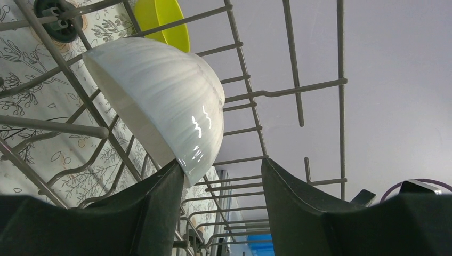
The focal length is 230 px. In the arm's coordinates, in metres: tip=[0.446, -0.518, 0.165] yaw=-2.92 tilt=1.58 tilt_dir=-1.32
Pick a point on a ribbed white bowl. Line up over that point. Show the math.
Ribbed white bowl: pixel (159, 84)
Going straight down, the gripper lands at: (208, 161)
Error right in the picture: about -0.056 m
Error up in the picture: about 0.014 m
Picture right, in the arm's axes = (cos(yaw), sin(yaw)) = (cos(-2.92), sin(-2.92)) = (-0.976, -0.220)
Picture up, in the arm's axes = (-sin(yaw), cos(yaw)) = (0.220, -0.976)
Move = error right * picture right + error up * picture up = -0.056 * (-0.976, -0.220) + 0.014 * (0.220, -0.976) = (0.058, -0.001) m
Target = tip + move = (0.446, -0.518) + (0.058, -0.001) = (0.504, -0.519) m
Distance to move = sqrt(0.058^2 + (-0.001)^2) = 0.058 m
Lined up already (within 0.02 m)? 0.058 >= 0.02, so no
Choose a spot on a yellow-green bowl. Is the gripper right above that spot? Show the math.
Yellow-green bowl: pixel (155, 13)
Going straight down, the gripper lands at: (208, 161)
Error right in the picture: about -0.030 m
Error up in the picture: about 0.226 m
Picture right, in the arm's axes = (cos(yaw), sin(yaw)) = (cos(-2.92), sin(-2.92)) = (-0.976, -0.220)
Picture up, in the arm's axes = (-sin(yaw), cos(yaw)) = (0.220, -0.976)
Move = error right * picture right + error up * picture up = -0.030 * (-0.976, -0.220) + 0.226 * (0.220, -0.976) = (0.079, -0.214) m
Target = tip + move = (0.446, -0.518) + (0.079, -0.214) = (0.525, -0.732) m
Distance to move = sqrt(0.079^2 + (-0.214)^2) = 0.228 m
Lined up (within 0.02 m)? 0.228 >= 0.02, so no
